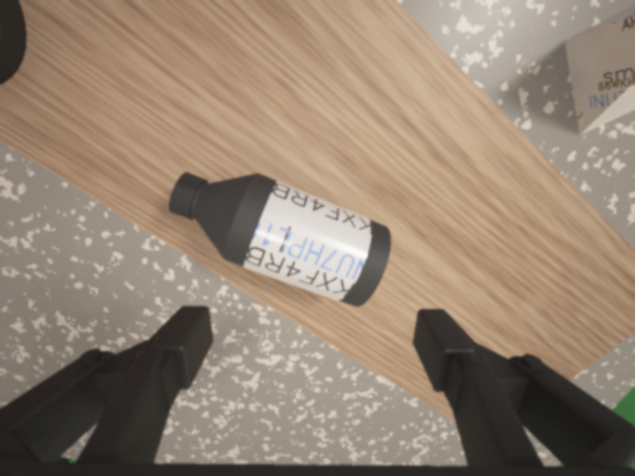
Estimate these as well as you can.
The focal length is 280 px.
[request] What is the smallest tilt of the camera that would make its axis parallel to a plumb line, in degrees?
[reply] 20 deg
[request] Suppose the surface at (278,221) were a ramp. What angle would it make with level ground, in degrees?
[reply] 29 deg
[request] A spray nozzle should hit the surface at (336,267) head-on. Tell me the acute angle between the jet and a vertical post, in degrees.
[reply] 5 deg
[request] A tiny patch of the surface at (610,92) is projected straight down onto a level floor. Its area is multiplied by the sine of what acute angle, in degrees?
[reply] 0 deg
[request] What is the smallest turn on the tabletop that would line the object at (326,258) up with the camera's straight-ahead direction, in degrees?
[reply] 63 deg
